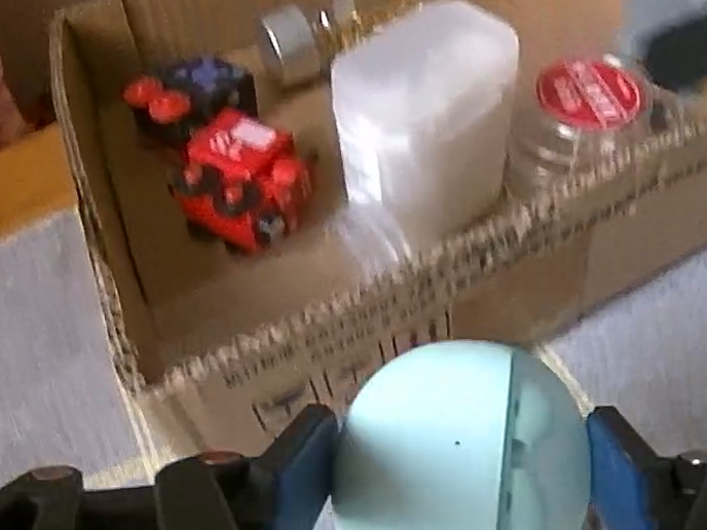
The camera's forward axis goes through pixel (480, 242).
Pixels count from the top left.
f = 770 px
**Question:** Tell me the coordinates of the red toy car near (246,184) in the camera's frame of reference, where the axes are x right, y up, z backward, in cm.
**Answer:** (-8.5, 2.2, -29.0)

